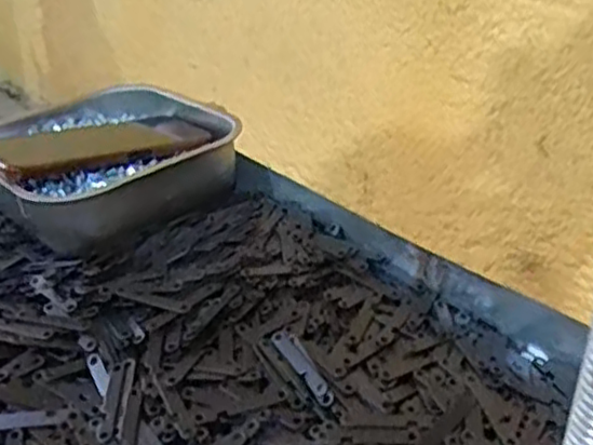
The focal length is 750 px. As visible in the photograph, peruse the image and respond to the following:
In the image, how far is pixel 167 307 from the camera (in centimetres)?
45.8

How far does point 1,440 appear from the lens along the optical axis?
395 mm

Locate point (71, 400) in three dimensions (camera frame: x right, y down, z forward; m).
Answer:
(-0.124, 0.098, 0.415)

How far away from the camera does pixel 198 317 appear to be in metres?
0.453

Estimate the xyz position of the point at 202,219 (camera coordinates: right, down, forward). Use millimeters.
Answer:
(-68, -2, 541)

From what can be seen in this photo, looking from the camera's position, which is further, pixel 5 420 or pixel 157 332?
pixel 157 332

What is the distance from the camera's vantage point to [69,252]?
0.536m

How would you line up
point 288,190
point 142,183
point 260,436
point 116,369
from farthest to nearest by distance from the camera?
point 288,190
point 142,183
point 116,369
point 260,436

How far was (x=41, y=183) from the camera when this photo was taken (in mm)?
532

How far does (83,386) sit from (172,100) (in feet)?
1.004

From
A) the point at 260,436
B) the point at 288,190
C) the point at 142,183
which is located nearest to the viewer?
the point at 260,436

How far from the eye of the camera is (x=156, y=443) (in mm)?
387

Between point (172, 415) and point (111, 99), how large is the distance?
1.129 feet

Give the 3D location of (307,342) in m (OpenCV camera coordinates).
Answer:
(0.006, 0.070, 0.440)

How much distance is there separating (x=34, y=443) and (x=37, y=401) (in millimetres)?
27

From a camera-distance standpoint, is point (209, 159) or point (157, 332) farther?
point (209, 159)

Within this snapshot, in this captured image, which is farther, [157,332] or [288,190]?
[288,190]

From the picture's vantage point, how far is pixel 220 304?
1.513ft

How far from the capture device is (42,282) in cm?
48.5

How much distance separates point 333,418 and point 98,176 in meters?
0.257

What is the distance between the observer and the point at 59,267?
1.626ft

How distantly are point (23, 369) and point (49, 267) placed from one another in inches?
3.56

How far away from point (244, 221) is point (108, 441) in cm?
19.9
